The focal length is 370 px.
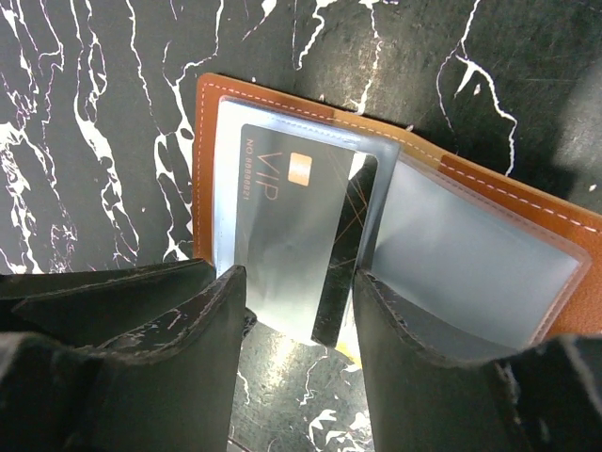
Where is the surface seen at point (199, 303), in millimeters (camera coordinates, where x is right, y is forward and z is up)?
(-29, 103, -21)

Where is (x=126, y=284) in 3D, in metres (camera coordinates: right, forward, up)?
(-0.073, 0.150, -0.022)

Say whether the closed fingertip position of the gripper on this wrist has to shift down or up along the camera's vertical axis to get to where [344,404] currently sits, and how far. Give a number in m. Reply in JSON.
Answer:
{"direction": "down", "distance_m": 0.071}

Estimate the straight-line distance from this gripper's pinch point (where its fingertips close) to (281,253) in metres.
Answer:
0.013

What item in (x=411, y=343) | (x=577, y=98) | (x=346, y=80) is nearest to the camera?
(x=411, y=343)

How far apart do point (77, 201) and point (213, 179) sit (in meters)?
0.112

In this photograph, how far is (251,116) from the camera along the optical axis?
136mm

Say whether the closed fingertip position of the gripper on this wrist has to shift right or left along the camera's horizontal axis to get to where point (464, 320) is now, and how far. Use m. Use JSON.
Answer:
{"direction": "right", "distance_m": 0.053}

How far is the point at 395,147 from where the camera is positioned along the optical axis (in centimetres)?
11.7

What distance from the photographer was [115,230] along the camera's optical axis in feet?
0.708

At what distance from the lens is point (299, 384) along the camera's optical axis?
7.82 inches

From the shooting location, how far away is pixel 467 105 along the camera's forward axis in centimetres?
11.3

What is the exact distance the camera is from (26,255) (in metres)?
0.277

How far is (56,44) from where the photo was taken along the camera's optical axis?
17.7 cm

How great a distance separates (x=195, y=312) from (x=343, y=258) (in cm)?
6.2

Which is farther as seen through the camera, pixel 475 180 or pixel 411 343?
pixel 475 180

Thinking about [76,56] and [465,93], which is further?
[76,56]

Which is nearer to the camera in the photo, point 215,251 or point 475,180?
point 475,180

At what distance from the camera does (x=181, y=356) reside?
7.0 centimetres

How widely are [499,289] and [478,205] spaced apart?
0.026 m

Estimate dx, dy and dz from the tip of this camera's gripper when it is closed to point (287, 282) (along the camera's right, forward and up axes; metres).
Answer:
(-0.006, 0.007, -0.003)

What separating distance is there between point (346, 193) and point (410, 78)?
4.2cm

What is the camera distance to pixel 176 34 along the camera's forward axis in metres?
0.146

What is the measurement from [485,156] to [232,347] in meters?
0.102

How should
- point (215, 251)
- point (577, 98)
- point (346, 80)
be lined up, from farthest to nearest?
point (215, 251)
point (346, 80)
point (577, 98)

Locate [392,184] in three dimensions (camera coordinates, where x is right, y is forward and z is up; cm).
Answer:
(2.8, 11.9, 1.5)

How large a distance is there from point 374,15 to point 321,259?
85 mm
